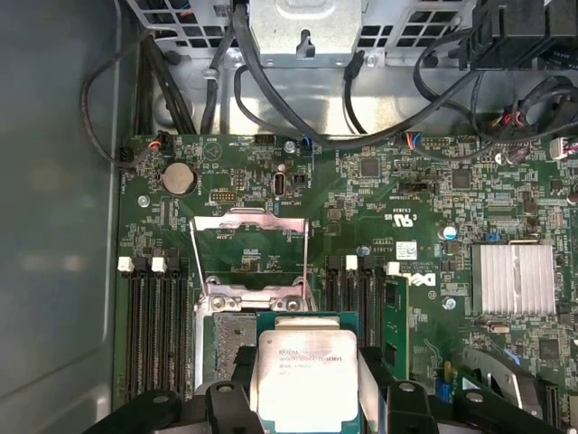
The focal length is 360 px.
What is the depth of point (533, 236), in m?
0.223
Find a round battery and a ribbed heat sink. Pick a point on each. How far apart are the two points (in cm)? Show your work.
Round battery: pixel (178, 178), depth: about 22.7 cm
Ribbed heat sink: pixel (514, 279), depth: about 21.0 cm
Gap across the image: about 21.3 cm
Depth gap = 22.7 - 21.0 = 1.7 cm
Total distance = sqrt(gap across the image^2 + depth gap^2) = sqrt(21.3^2 + 1.7^2) = 21.4 cm
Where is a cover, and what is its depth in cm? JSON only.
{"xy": [244, 222], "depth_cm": 22.9}
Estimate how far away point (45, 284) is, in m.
0.167
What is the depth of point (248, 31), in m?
0.163
